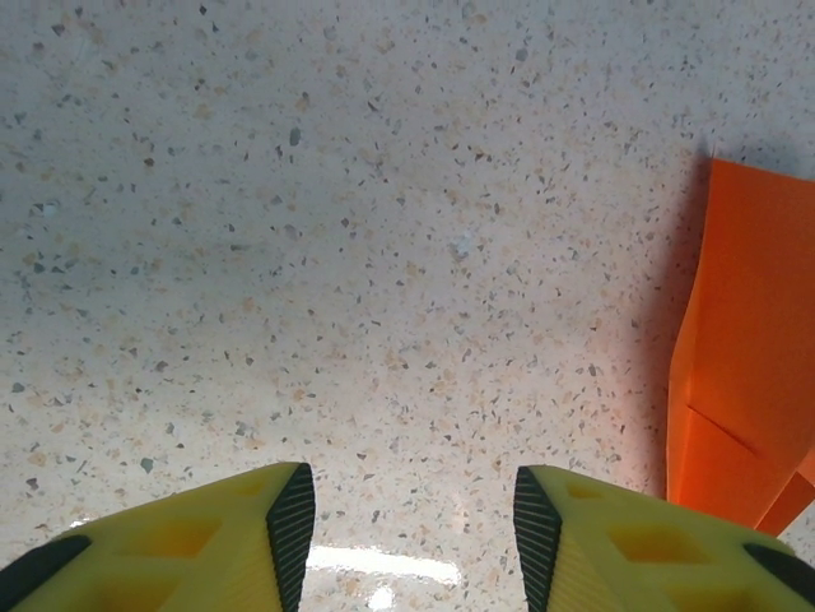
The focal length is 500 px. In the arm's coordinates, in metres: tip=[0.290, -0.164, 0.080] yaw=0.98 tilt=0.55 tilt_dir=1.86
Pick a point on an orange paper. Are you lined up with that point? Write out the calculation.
Orange paper: at (743, 366)
Going straight down, the gripper lands at: (335, 400)
Offset right in the picture ≈ 0.150 m
Offset up in the picture ≈ 0.007 m
Picture right, in the arm's axes = (cos(yaw), sin(yaw)) = (cos(0.98), sin(0.98)) = (0.557, 0.830)
Picture up, in the arm's axes = (-sin(yaw), cos(yaw)) = (-0.830, 0.557)
Move = offset right × picture right + offset up × picture up = 0.150 × (0.557, 0.830) + 0.007 × (-0.830, 0.557) = (0.078, 0.128) m
New position = tip + move = (0.290, -0.164) + (0.078, 0.128) = (0.368, -0.036) m
Distance to move = √(0.078² + 0.128²) = 0.150 m
Lined up (within 0.02 m)? 0.150 ≥ 0.02, so no
